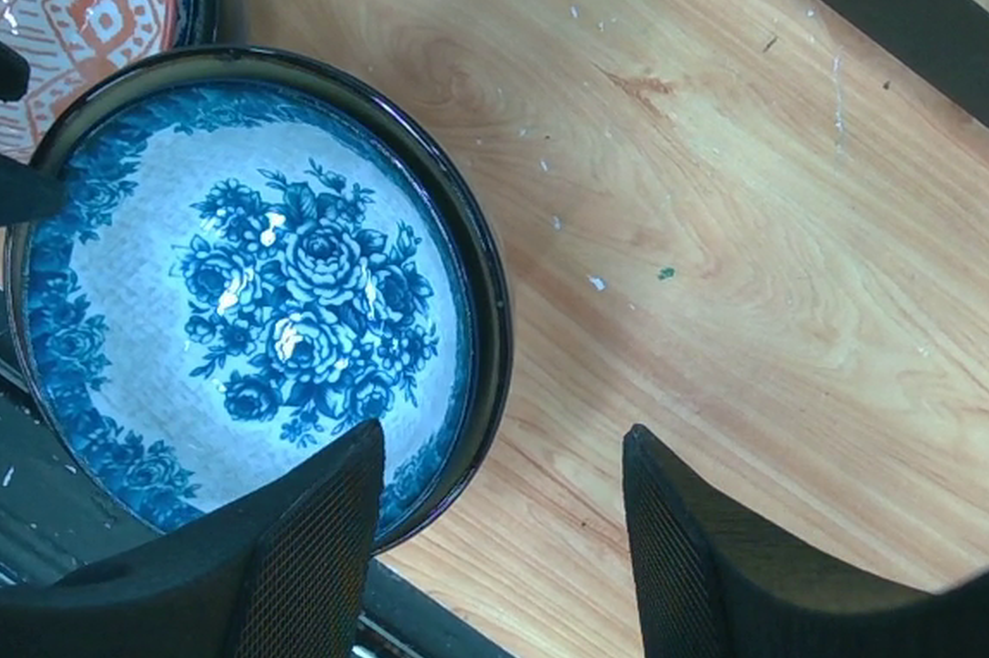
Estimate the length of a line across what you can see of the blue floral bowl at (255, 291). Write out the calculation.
Real size ≈ 12.5 cm
Edge pixels: (6, 271), (509, 315)
Apparent size = √((509 − 6)² + (315 − 271)²) = 505 px
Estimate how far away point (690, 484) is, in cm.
11.0
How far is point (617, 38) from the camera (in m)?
0.26
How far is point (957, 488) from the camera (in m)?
0.27
